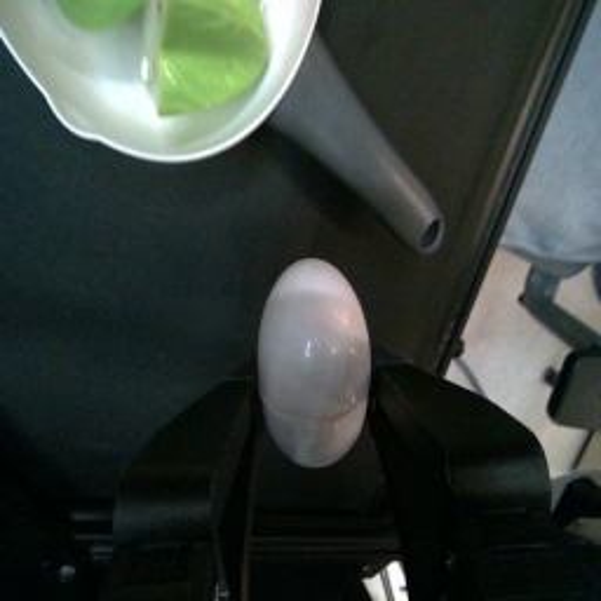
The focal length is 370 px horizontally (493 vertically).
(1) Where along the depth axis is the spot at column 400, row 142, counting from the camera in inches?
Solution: 9.4 inches.
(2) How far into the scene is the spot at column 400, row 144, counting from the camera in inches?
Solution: 9.5 inches.
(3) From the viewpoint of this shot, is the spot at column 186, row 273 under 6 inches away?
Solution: No.
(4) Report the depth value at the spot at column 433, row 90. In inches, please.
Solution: 9.2 inches.
